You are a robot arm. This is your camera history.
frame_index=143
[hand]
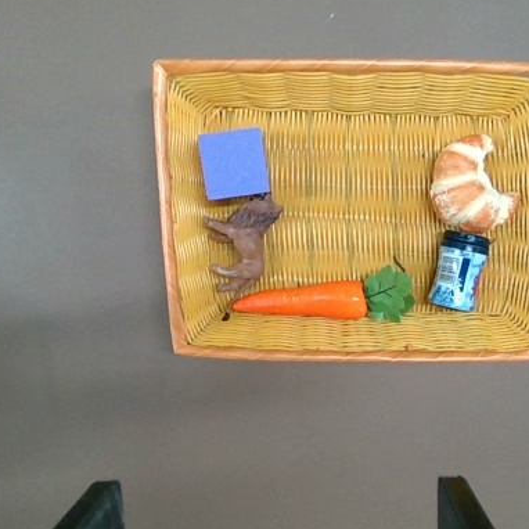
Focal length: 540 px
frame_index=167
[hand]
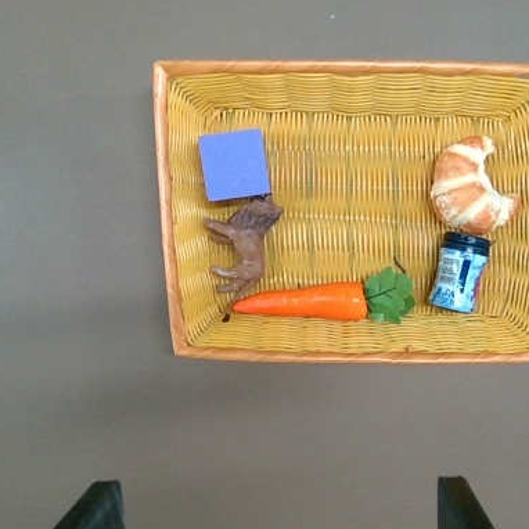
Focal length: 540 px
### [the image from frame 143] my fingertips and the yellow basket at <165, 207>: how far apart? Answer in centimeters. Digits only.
39.6

